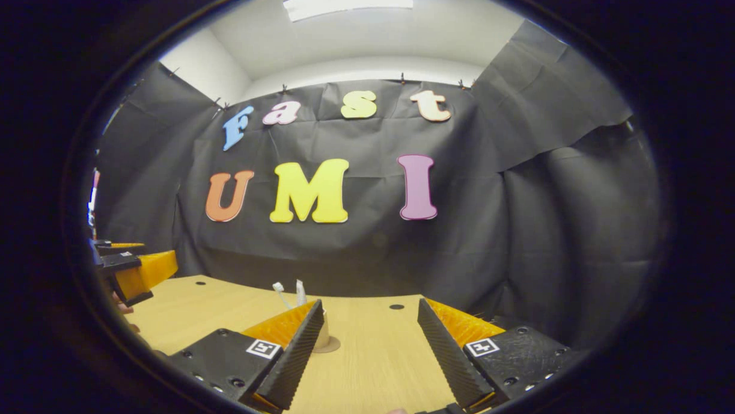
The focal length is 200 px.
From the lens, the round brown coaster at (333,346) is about 31 centimeters away.
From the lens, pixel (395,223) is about 76 centimeters away.
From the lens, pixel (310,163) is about 87 centimeters away.
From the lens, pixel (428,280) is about 71 centimeters away.
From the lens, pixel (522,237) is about 56 centimeters away.
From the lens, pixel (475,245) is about 68 centimeters away.
